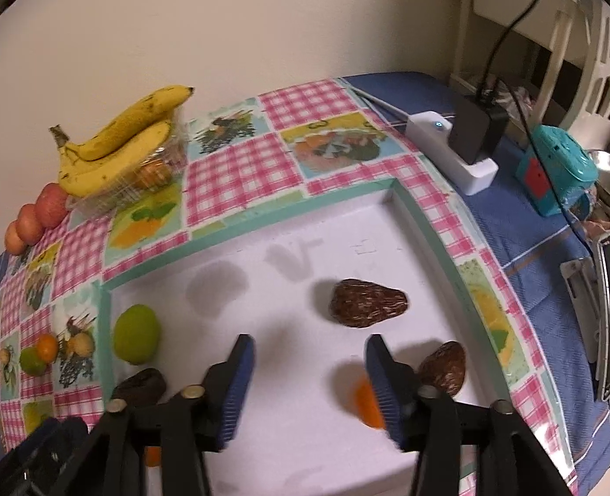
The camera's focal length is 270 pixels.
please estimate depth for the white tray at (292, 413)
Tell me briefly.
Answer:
15.9 centimetres, roughly.
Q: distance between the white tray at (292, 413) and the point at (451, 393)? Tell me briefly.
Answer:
Just about 10.7 centimetres.
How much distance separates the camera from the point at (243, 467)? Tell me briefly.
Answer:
14.0 centimetres from the camera.
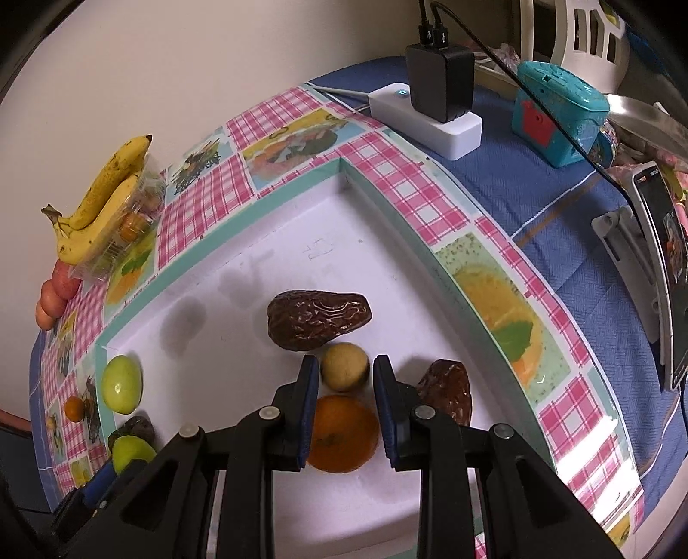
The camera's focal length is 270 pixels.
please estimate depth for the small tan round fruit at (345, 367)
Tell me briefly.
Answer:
11.2 centimetres, roughly.
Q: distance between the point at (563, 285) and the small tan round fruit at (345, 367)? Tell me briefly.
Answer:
Just about 14.8 centimetres.
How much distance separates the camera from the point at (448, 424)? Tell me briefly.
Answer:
6.8 centimetres from the camera.
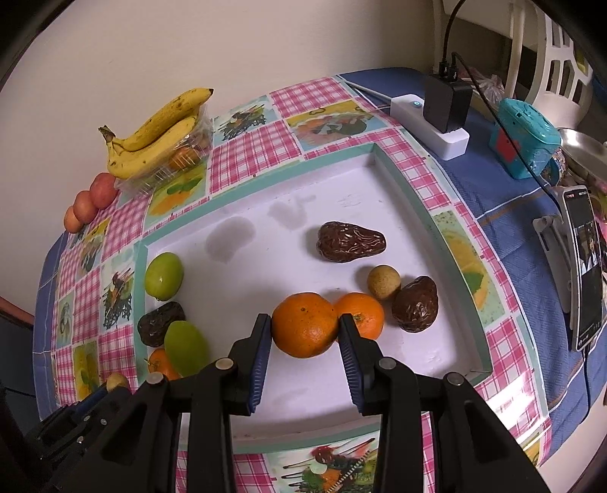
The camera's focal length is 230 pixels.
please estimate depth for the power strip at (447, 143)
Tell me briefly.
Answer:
20.0 centimetres, roughly.
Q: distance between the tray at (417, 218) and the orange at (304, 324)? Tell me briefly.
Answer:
Just about 14.0 centimetres.
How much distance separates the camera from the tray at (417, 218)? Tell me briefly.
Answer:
18.0 centimetres from the camera.
